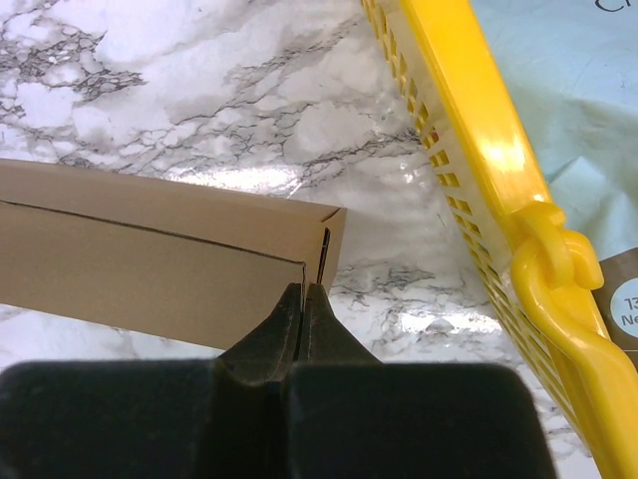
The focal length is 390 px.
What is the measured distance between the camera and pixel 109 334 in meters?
0.376

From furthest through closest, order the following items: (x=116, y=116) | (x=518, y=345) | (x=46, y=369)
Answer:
1. (x=116, y=116)
2. (x=518, y=345)
3. (x=46, y=369)

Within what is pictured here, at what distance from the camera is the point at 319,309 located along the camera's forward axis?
11.3cm

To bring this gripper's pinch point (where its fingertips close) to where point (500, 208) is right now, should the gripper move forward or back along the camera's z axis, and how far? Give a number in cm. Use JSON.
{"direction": "back", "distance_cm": 4.6}

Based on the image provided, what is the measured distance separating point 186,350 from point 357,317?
16.4 cm

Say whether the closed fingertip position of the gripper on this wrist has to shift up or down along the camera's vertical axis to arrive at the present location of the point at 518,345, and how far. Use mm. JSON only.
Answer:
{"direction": "down", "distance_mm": 60}

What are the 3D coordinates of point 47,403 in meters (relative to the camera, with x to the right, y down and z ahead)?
(-0.023, 0.013, 0.032)

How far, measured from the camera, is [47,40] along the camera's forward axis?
35.3 cm

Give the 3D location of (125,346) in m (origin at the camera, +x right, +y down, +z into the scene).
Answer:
(-0.190, 0.101, 0.375)

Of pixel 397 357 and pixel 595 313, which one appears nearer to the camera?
pixel 595 313

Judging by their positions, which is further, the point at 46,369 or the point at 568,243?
the point at 568,243

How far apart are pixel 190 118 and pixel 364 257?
0.197m

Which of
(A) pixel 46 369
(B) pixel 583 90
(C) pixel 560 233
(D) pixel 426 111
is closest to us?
(A) pixel 46 369

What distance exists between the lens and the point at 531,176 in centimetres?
10.0

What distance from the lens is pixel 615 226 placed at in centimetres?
16.6

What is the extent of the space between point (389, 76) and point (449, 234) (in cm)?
14.2

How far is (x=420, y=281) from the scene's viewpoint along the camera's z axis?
0.340 m

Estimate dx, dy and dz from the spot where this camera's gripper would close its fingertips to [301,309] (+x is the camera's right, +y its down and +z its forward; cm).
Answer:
(0.0, 0.0, -3.3)

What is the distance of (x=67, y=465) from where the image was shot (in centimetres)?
2.9

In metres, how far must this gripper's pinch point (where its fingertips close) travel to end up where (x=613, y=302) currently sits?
0.133

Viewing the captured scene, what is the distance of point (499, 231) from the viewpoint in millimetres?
108

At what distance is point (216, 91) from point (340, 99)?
0.358 ft

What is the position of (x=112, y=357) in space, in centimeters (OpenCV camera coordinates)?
(-20.4, 11.3, 37.7)

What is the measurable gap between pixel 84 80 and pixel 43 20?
0.212 feet

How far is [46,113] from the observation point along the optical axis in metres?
0.360

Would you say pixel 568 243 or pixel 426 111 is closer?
pixel 568 243

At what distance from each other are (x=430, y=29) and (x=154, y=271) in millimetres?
178
